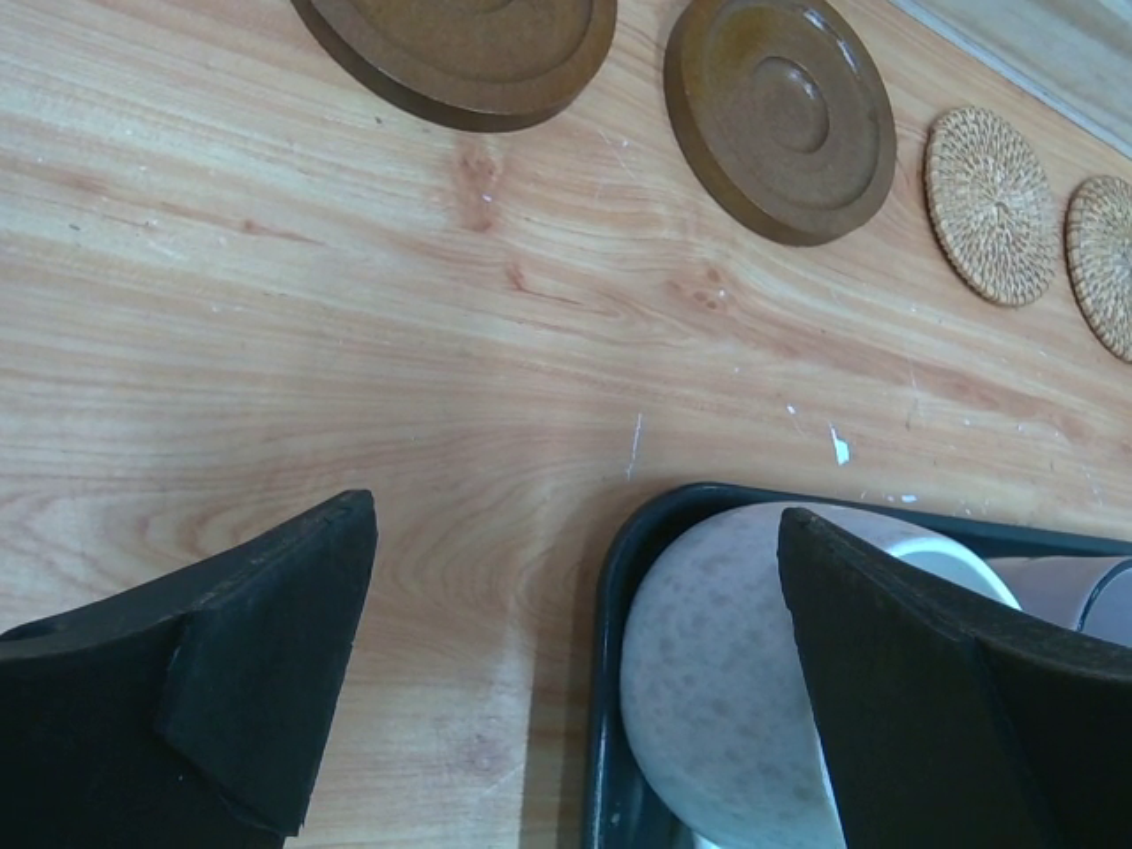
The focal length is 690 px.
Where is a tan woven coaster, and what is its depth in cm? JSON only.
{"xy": [987, 186], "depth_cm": 32.6}
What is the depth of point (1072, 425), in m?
0.34
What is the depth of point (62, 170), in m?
0.17
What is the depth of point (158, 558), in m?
0.16
